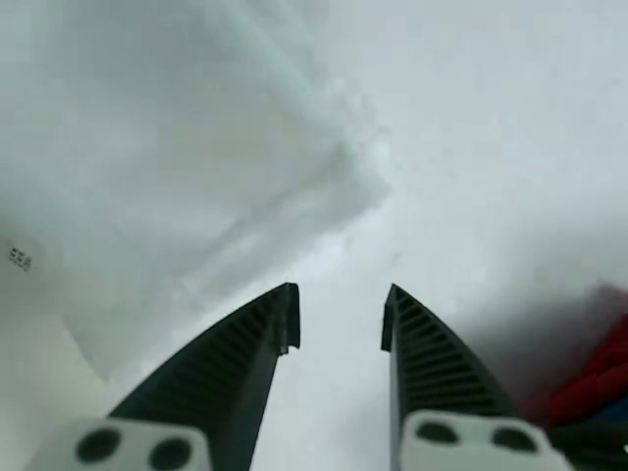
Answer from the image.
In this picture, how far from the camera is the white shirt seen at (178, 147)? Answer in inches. ~7.0 in.
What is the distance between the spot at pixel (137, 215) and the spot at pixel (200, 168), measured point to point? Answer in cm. ~3.3 cm.
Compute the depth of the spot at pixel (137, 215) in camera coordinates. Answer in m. ~0.183 m.
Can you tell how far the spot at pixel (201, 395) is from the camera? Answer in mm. ~88 mm.
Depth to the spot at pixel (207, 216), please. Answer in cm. ~18.6 cm.
